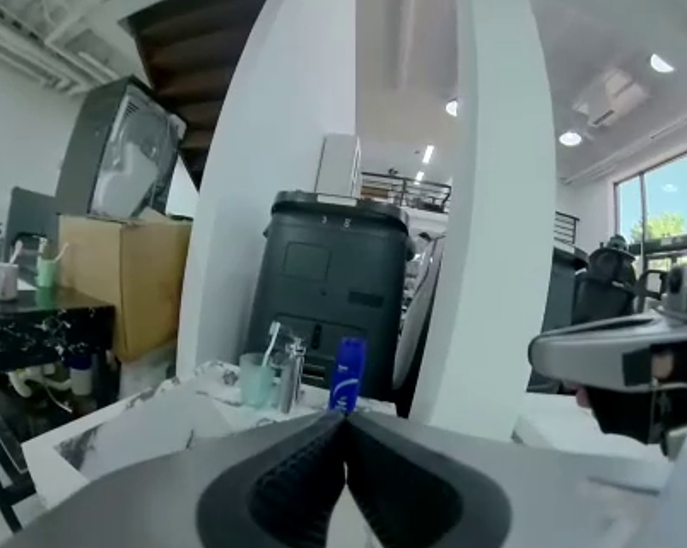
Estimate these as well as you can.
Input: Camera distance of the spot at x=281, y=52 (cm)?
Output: About 97.6 cm.
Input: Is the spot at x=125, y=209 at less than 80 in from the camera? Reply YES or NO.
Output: YES.
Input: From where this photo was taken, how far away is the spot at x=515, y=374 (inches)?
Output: About 19.3 in.
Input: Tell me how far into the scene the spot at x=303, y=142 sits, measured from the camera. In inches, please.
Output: About 59.9 in.
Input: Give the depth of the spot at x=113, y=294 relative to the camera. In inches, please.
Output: About 25.2 in.
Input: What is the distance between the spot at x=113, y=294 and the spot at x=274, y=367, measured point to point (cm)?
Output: About 60.4 cm.
